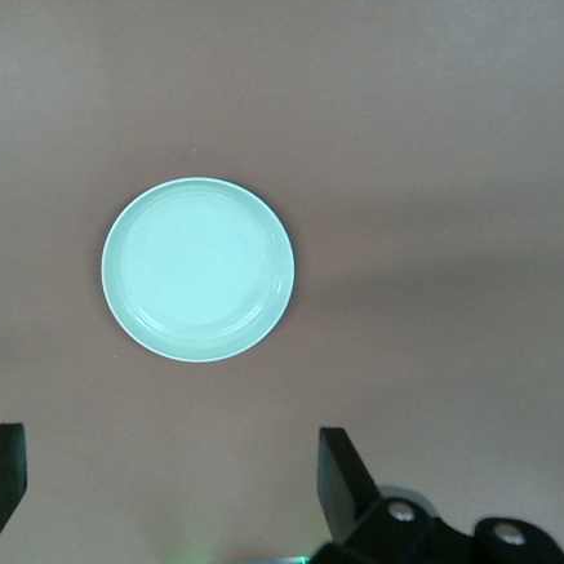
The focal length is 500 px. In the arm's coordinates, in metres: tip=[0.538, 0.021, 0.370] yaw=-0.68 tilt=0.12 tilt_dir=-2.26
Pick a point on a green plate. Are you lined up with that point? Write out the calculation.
Green plate: pixel (199, 267)
Going straight down, the gripper lands at: (195, 229)
Gap right in the image ≈ 0.003 m
Gap up in the image ≈ -0.041 m
Image right, in the arm's axes = (cos(yaw), sin(yaw)) = (cos(-0.68), sin(-0.68)) = (0.778, -0.629)
Image up, in the arm's axes = (-sin(yaw), cos(yaw)) = (0.629, 0.778)
Move = gap right × image right + gap up × image up = 0.003 × (0.778, -0.629) + (-0.041) × (0.629, 0.778) = (-0.023, -0.034) m
Goal = tip + move = (0.538, 0.021) + (-0.023, -0.034) = (0.515, -0.013) m
Length of the move = √((-0.023)² + (-0.034)²) = 0.041 m
Lined up (within 0.02 m)? 0.041 ≥ 0.02, so no
